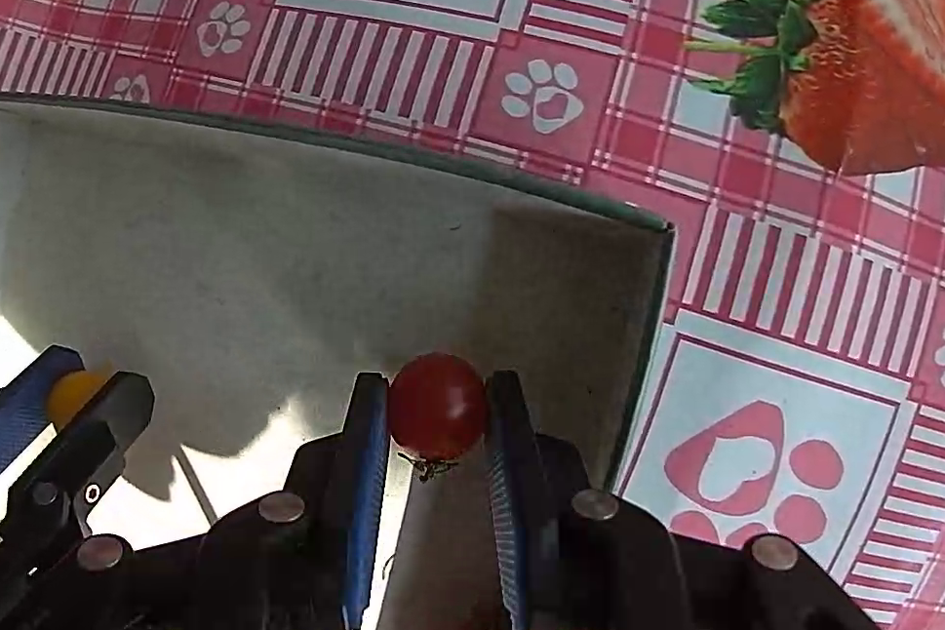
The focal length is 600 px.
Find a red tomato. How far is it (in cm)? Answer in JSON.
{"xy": [434, 396], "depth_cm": 11.2}
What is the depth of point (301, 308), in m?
0.149
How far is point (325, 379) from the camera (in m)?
0.147
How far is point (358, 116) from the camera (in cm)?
15.4
